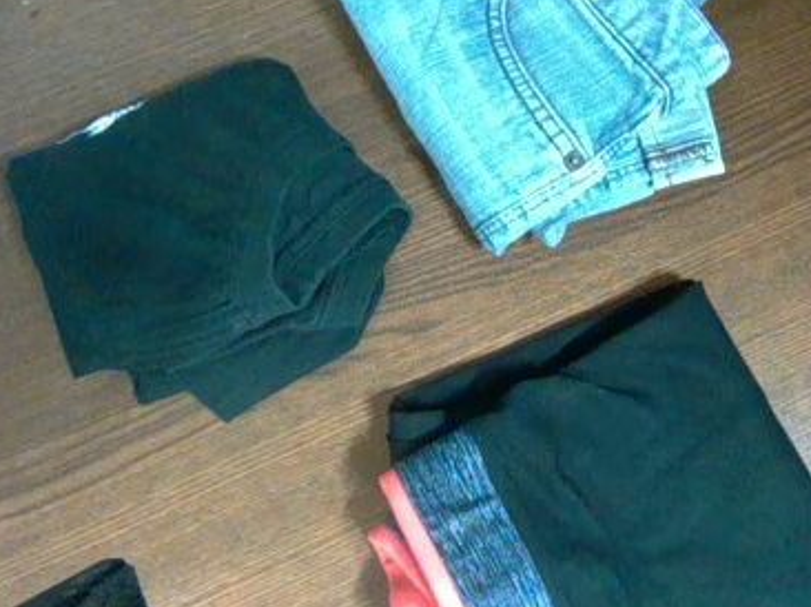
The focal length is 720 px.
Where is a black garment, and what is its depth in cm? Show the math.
Position in the image: (213, 220)
Edge pixels: (56, 315), (378, 178)
Apparent size = sqrt((378 - 56)**2 + (315 - 178)**2) = 350 px
Physical size ~ 16.3 cm
Depth = focal length * physical size / apparent size = 720 * 16.3 / 350 = 33.5 cm
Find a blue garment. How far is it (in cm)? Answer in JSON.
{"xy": [548, 49], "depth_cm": 35.1}
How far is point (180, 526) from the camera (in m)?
0.344
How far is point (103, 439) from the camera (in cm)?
35.0
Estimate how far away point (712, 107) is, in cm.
39.2
